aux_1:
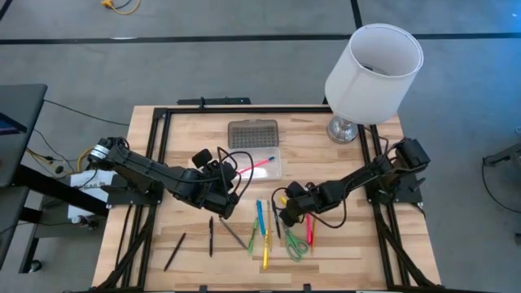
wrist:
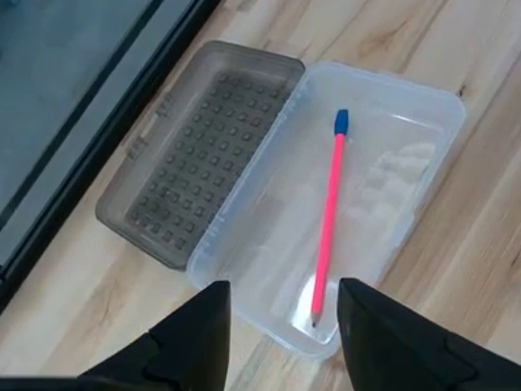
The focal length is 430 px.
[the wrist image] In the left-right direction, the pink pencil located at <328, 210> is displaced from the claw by 52 millimetres right.
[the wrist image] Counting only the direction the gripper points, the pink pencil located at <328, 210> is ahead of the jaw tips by 224 millimetres.
